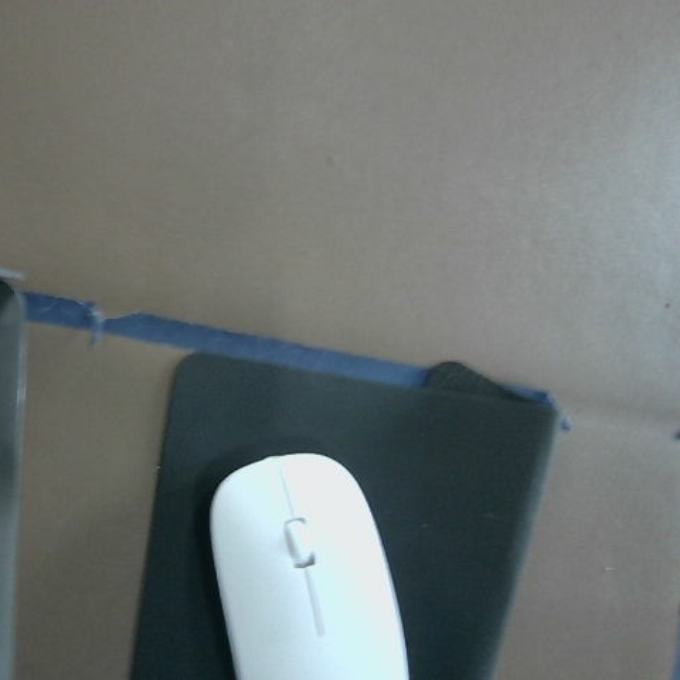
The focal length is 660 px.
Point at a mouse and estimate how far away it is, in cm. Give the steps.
Location: (298, 553)
Edges: (220, 590), (386, 559)
Size in the image = √((386 − 220)² + (590 − 559)²) = 169 px
Physical size ≈ 5.9 cm
Distance = focal length × physical size / size in the image = 660 × 5.9 / 169 = 23.0 cm
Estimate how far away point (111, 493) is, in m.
0.227
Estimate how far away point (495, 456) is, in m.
0.249
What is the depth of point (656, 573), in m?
0.281
